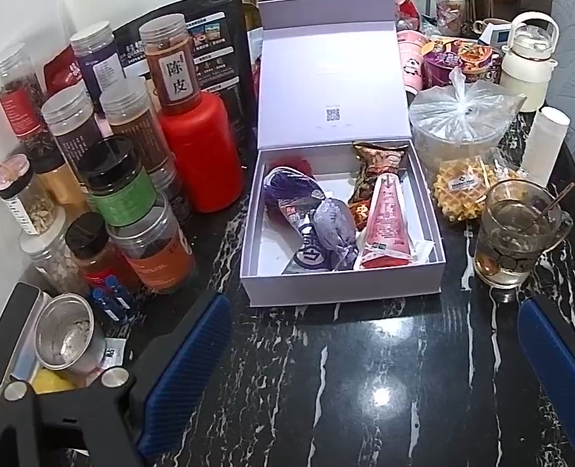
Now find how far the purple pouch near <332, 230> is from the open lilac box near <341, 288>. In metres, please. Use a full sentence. The 3D distance between the open lilac box near <341, 288> and the purple pouch near <332, 230> comes to 0.065 m.
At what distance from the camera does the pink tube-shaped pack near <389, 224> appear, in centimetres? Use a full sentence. Seen from the camera, the pink tube-shaped pack near <389, 224> lies at a depth of 45.4 cm.
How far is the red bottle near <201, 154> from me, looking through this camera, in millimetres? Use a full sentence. Relative to the camera, the red bottle near <201, 154> sits at a depth of 499 mm.
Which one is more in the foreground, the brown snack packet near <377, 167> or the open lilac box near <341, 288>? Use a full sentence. Between the brown snack packet near <377, 167> and the open lilac box near <341, 288>, the lens is nearest to the open lilac box.
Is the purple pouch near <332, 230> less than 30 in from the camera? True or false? true
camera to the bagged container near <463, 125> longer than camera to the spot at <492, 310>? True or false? true
